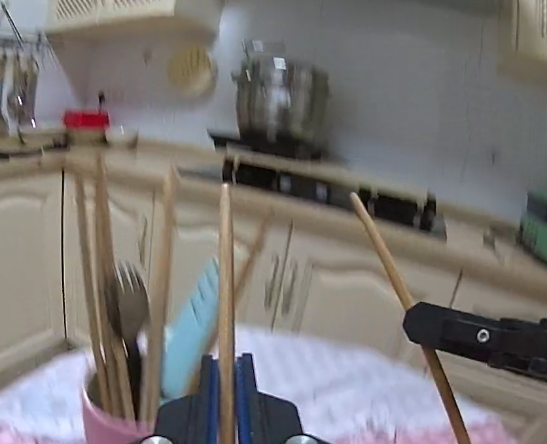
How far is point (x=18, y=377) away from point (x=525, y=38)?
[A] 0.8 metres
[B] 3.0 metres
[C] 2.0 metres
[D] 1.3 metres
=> C
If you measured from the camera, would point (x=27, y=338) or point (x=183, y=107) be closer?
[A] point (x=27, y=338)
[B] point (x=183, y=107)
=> A
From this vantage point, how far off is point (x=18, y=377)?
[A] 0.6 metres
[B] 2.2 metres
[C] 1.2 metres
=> C
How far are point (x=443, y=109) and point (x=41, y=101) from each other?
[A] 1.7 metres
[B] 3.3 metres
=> A
